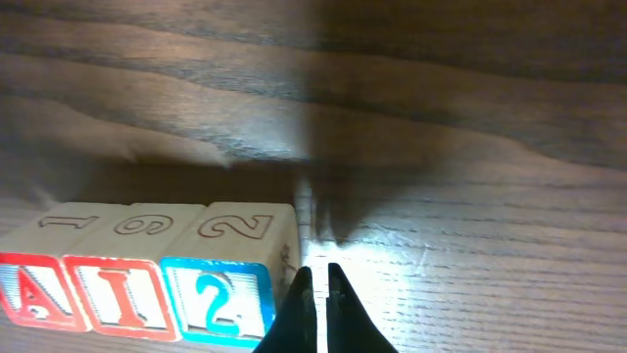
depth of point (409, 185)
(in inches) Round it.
4
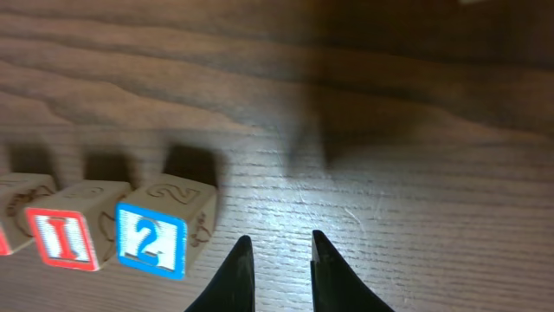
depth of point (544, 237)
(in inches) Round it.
4
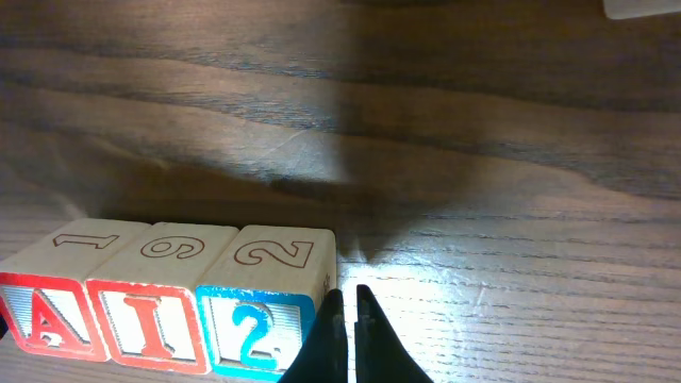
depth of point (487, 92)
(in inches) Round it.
3
